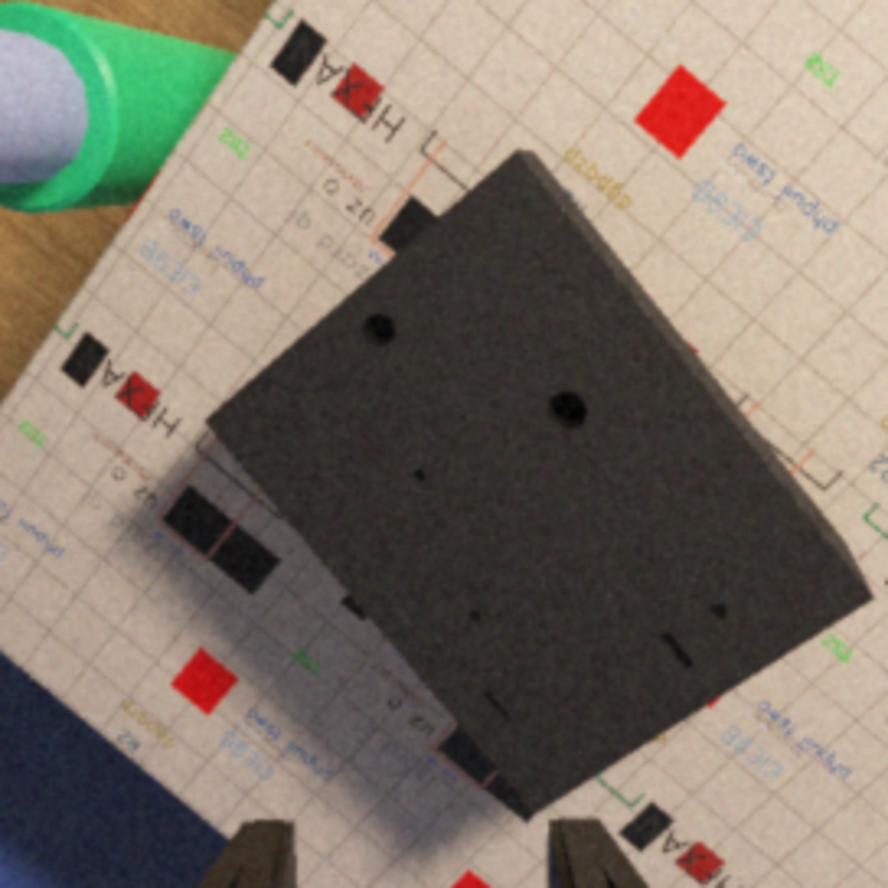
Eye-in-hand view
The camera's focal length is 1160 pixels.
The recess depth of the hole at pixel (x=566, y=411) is 0.8in.
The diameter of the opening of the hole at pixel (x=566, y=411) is 0.6in.
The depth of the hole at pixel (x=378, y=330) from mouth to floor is 0.8in.
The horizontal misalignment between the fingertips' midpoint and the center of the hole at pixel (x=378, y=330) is 3.1in.
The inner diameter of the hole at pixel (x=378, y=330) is 0.5in.
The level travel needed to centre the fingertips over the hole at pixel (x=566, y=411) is 1.0in.
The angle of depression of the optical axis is 73°.
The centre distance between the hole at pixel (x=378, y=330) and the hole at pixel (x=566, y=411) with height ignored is 3.1in.
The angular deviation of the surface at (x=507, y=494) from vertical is 90°.
